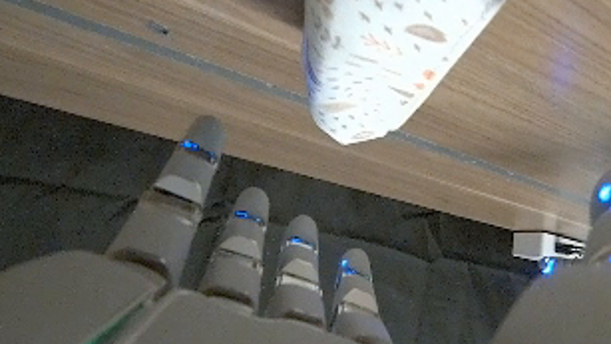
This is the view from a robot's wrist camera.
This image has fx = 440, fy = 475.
From the camera's viewpoint, the closer of the spot at pixel (132, 92) and the spot at pixel (596, 74) is the spot at pixel (596, 74).
Between the spot at pixel (198, 86) and the spot at pixel (82, 209), the nearer to the camera turns out to be the spot at pixel (198, 86).
The z-distance from the camera to the spot at pixel (52, 170) is 0.614 metres.
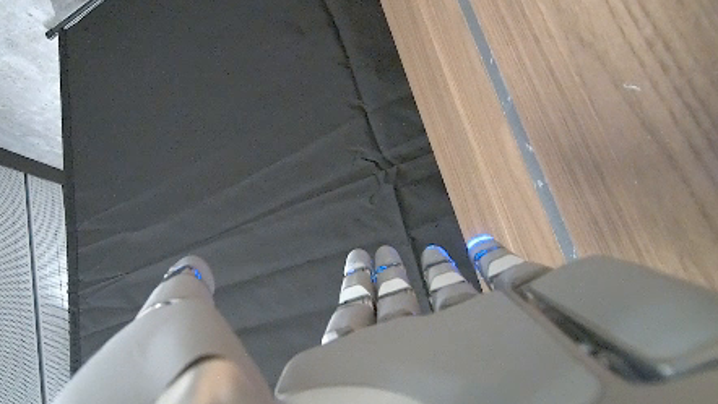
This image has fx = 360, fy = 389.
From the camera's viewpoint, the closer of the spot at pixel (127, 94) and the spot at pixel (216, 210) is the spot at pixel (216, 210).
Between the spot at pixel (43, 52) and the spot at pixel (223, 20), the nearer to the camera turns out to be the spot at pixel (223, 20).
The z-distance from the camera to the spot at pixel (278, 305) is 0.641 metres.
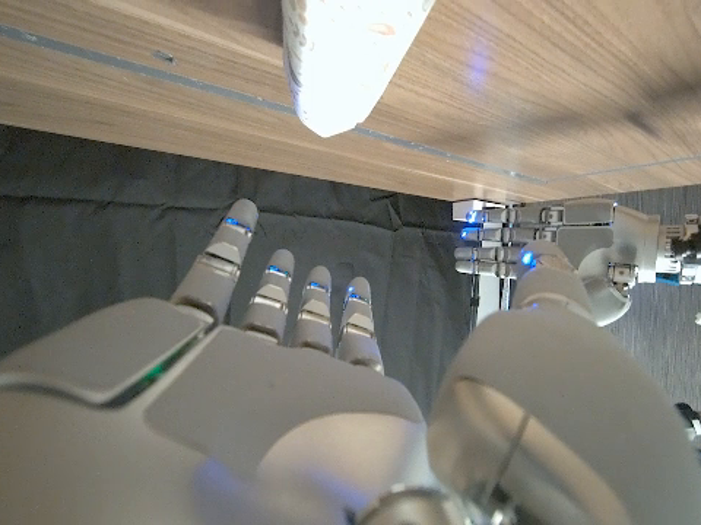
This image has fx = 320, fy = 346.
From the camera's viewpoint, the closer of the spot at pixel (116, 250) and the spot at pixel (675, 152) is the spot at pixel (675, 152).
Between the spot at pixel (158, 283) and the spot at pixel (478, 32), the nearer to the camera turns out to be the spot at pixel (478, 32).
The z-distance from the camera to the spot at pixel (82, 253) is 0.559 metres.
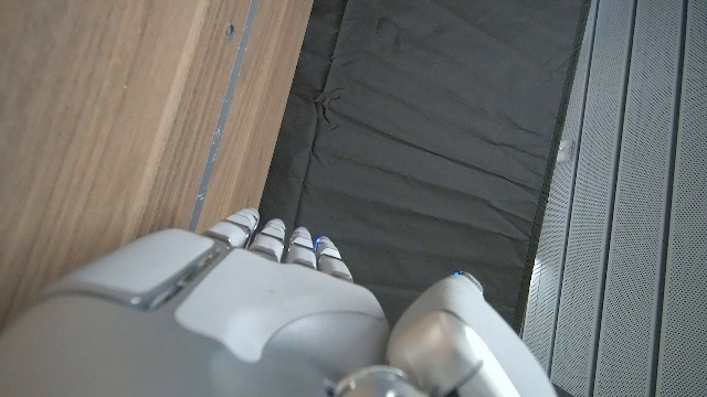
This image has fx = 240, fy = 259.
From the camera's viewpoint, the closer of the spot at pixel (452, 46) and the spot at pixel (286, 116) is the spot at pixel (286, 116).
Between the spot at pixel (571, 356) and the spot at pixel (354, 150), the nearer to the camera turns out to be the spot at pixel (354, 150).
The z-distance from the camera to the spot at pixel (304, 111) is 0.614 metres.
